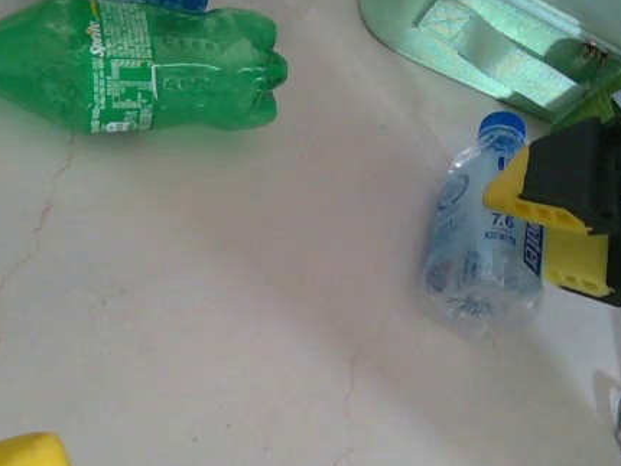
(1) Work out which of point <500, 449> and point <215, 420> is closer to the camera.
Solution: Point <215, 420> is nearer.
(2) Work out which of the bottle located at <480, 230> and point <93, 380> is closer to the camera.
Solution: Point <93, 380> is nearer.
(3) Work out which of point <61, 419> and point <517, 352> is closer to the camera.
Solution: Point <61, 419> is nearer.
